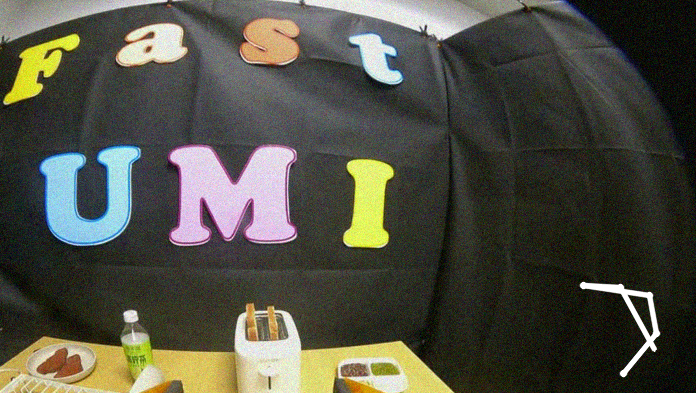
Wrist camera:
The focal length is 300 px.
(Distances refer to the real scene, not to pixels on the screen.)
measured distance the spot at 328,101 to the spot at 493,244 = 76 cm.
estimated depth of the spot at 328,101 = 96 cm.
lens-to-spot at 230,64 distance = 84 cm.
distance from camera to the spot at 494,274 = 93 cm.
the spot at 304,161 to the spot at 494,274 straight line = 75 cm.
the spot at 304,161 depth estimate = 89 cm.
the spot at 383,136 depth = 103 cm.
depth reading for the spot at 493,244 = 96 cm.
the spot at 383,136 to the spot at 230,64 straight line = 56 cm.
